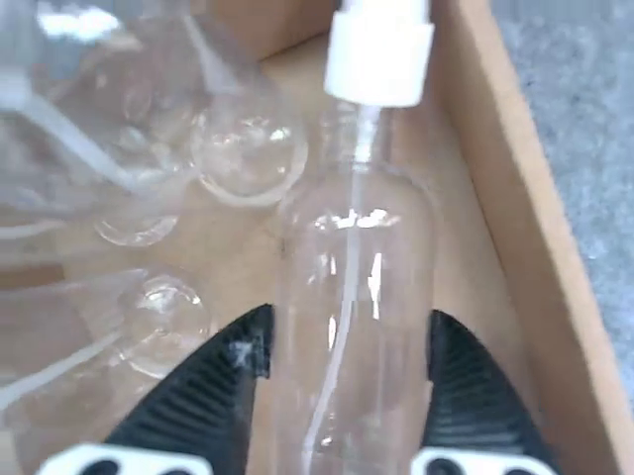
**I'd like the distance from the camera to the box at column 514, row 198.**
It's 0.107 meters away.

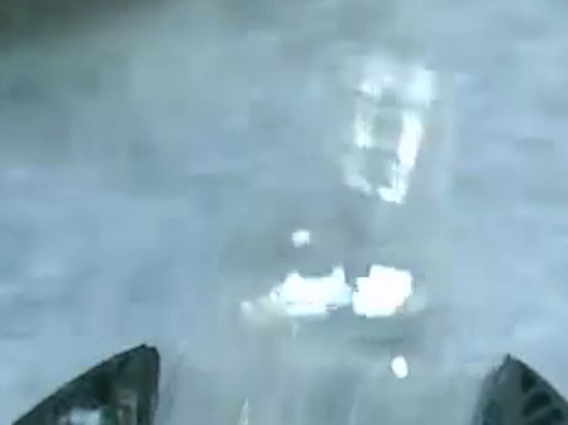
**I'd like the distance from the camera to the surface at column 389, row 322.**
It's 0.130 meters away.

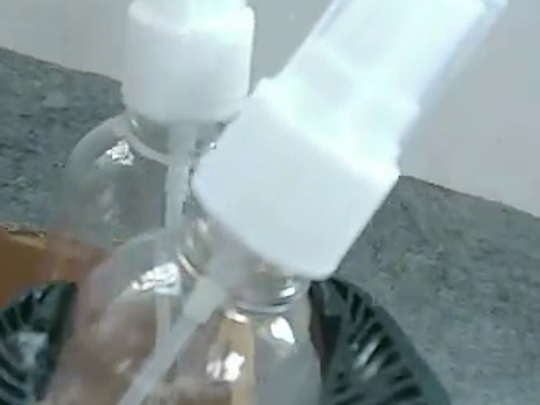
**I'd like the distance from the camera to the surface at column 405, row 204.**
It's 0.332 meters away.

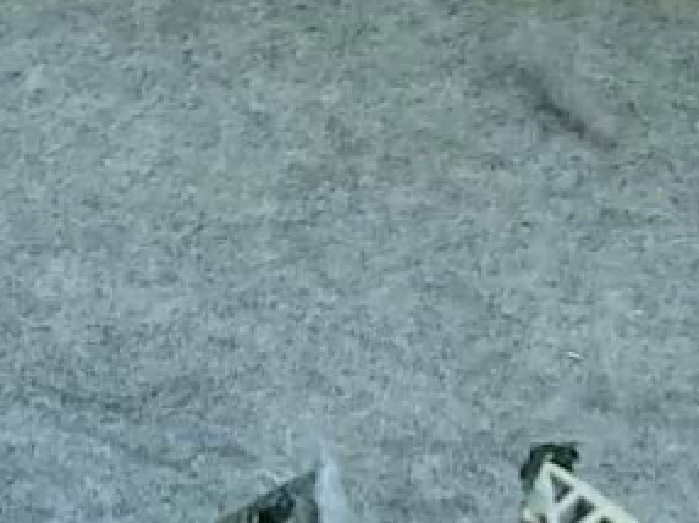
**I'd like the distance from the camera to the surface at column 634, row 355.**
It's 0.226 meters away.

